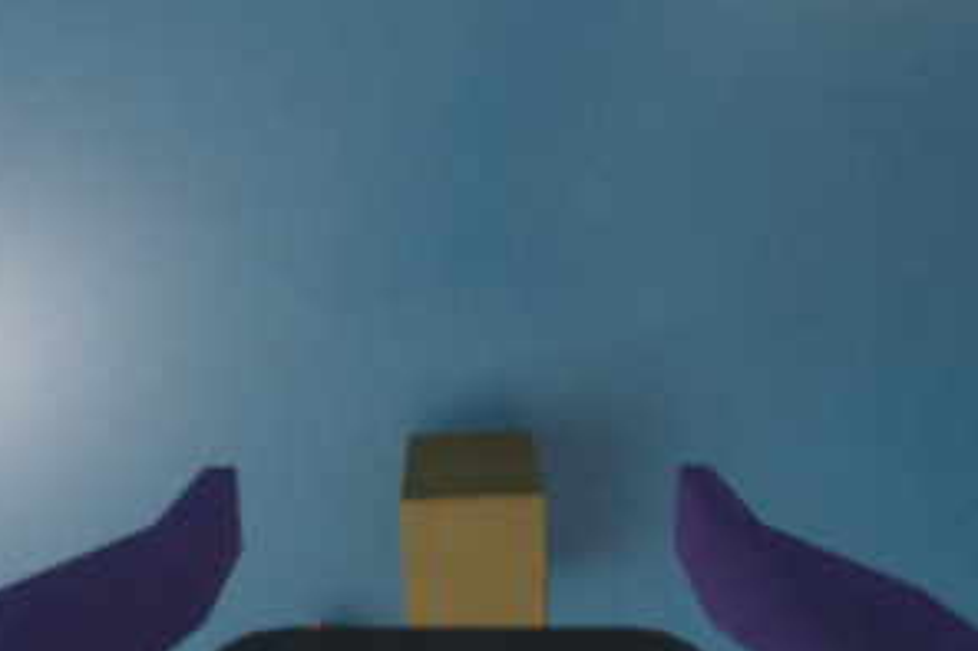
For the tool tip to get to the block at (474, 530), move it 0.5 cm right, 3.8 cm down and 5.9 cm forward.
Laterally, the spot at (368, 322) lies away from the gripper tips by 3.0 cm left.
In the gripper's forward direction, the gap from the tips to the spot at (368, 322) measures 11.0 cm.
